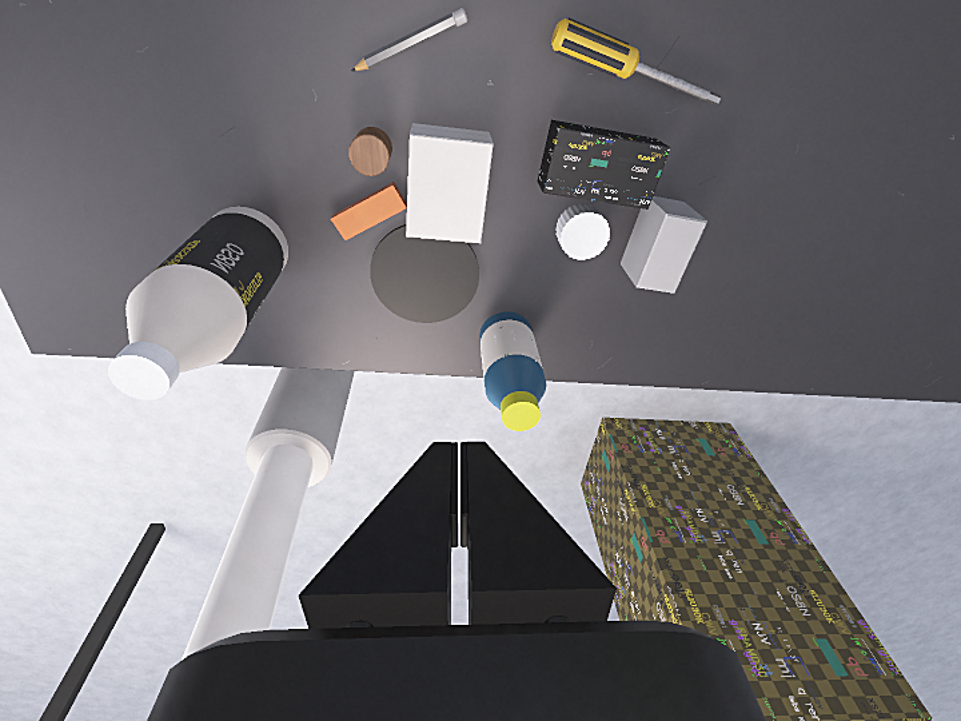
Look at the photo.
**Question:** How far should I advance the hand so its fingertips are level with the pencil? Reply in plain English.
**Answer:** Depth-wise, along the approach, the pencil lies in front of the fingers by 11.6 inches.

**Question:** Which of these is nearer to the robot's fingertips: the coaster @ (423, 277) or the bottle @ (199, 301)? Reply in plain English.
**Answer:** Of the coaster @ (423, 277) and the bottle @ (199, 301), the fingers are closer to the bottle.

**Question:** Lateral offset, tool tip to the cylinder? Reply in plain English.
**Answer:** The off-center distance of the cylinder from the gripper centerline is 2.4 inches left.

